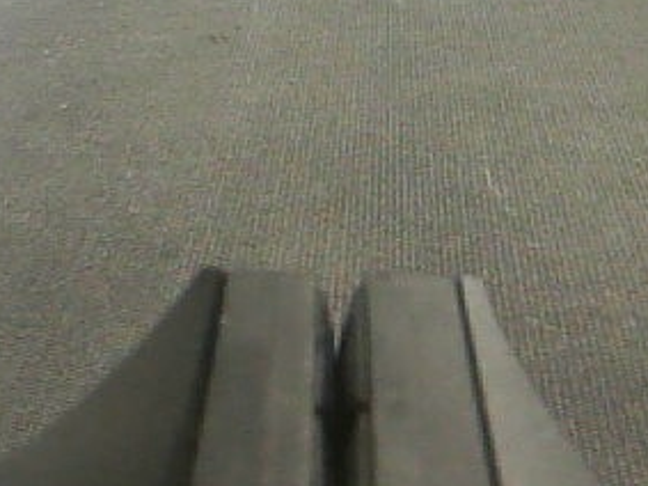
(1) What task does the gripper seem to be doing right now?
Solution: None apparent; it isn't holding anything
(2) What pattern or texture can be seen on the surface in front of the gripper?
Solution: It has a fine, ribbed texture with many thin, closely spaced lines.
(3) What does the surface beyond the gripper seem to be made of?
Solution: Woven fabric or carpet
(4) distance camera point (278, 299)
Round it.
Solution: Approximately 11 centimeters
